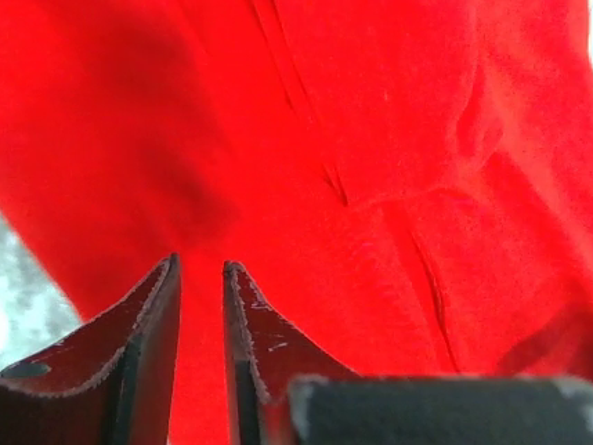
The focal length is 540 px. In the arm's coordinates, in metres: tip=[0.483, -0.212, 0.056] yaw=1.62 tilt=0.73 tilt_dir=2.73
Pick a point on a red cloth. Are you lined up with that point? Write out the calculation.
Red cloth: pixel (321, 80)
Going straight down, the gripper lands at: (167, 238)
Gap right in the picture ≈ 0.052 m
Gap up in the picture ≈ 0.052 m
Picture right, in the arm's axes = (cos(yaw), sin(yaw)) = (cos(1.62), sin(1.62)) = (-0.049, 0.999)
Picture up, in the arm's axes = (-sin(yaw), cos(yaw)) = (-0.999, -0.049)
Move = gap right * picture right + gap up * picture up = 0.052 * (-0.049, 0.999) + 0.052 * (-0.999, -0.049) = (-0.054, 0.049) m
Goal = tip + move = (0.483, -0.212) + (-0.054, 0.049) = (0.429, -0.163) m
Distance to move = sqrt((-0.054)^2 + 0.049^2) = 0.073 m
Lined up (within 0.02 m)? 0.073 >= 0.02, so no
